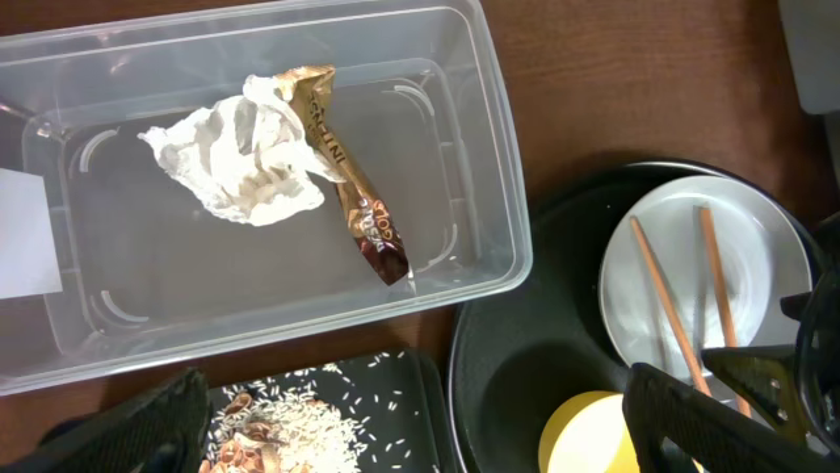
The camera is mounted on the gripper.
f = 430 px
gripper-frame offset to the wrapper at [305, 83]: left by 3.2 in, up by 1.5 in, forward by 9.5 in
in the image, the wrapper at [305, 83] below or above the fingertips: above
